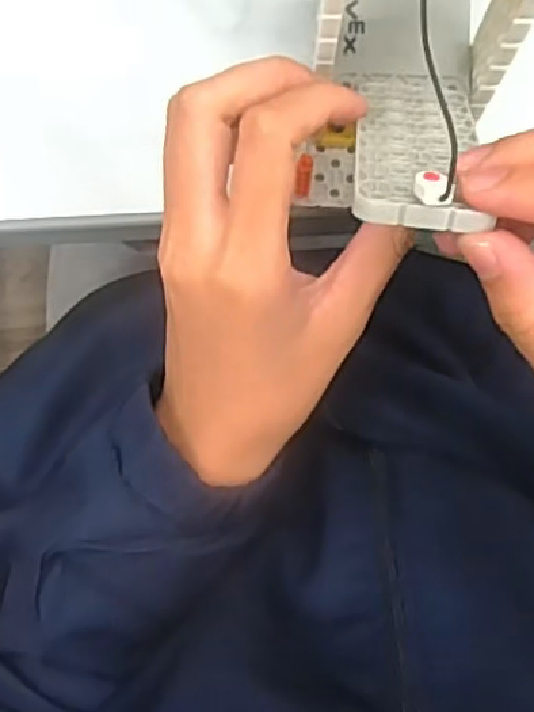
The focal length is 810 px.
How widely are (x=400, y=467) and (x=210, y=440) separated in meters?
0.106

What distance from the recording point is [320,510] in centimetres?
33.9

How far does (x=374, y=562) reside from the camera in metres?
0.322

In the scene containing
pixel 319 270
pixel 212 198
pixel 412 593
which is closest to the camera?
pixel 212 198

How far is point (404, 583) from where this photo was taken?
316 millimetres

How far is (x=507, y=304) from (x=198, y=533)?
0.473 feet

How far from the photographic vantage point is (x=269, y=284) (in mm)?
247

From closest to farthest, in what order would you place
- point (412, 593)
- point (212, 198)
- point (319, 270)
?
point (212, 198) < point (319, 270) < point (412, 593)

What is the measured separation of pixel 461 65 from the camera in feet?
0.979

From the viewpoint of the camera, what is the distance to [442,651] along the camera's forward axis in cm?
29.1

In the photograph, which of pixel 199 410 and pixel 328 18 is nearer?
pixel 328 18

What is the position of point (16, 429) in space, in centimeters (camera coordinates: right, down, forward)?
(-14.6, 4.3, 46.6)

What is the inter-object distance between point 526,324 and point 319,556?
0.148m

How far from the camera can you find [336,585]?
316 mm

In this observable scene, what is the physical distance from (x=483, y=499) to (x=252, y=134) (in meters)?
0.191

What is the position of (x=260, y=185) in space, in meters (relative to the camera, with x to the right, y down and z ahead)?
(-0.002, -0.050, 0.238)

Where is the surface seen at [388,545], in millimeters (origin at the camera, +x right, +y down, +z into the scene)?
(49, 77, 327)

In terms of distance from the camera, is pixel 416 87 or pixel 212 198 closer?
pixel 212 198

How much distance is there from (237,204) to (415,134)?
61mm

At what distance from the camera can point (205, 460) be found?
291mm

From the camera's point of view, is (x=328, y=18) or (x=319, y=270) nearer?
(x=328, y=18)

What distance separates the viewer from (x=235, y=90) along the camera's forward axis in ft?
0.807

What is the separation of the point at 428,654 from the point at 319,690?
0.049 m
